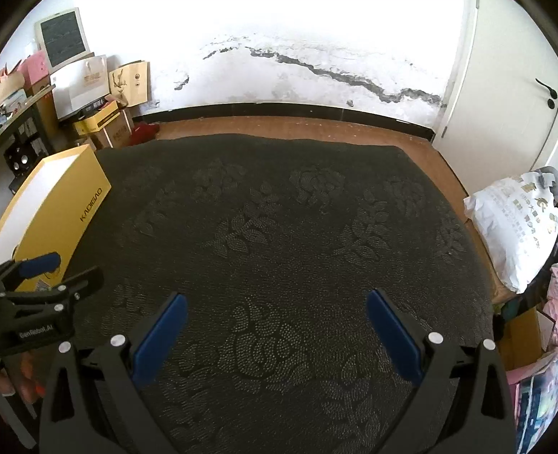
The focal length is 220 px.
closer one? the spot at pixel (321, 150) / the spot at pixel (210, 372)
Between the spot at pixel (321, 150) and the spot at pixel (210, 372), the one that comes first in depth is the spot at pixel (210, 372).
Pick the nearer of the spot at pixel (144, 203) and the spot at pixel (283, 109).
In this photo, of the spot at pixel (144, 203) and the spot at pixel (283, 109), the one closer to the camera is the spot at pixel (144, 203).
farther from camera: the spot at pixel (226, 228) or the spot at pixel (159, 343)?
From the camera's viewpoint, the farther of the spot at pixel (226, 228) and the spot at pixel (159, 343) is the spot at pixel (226, 228).
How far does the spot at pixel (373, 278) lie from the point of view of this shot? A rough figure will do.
The spot at pixel (373, 278) sits 10 inches from the camera.
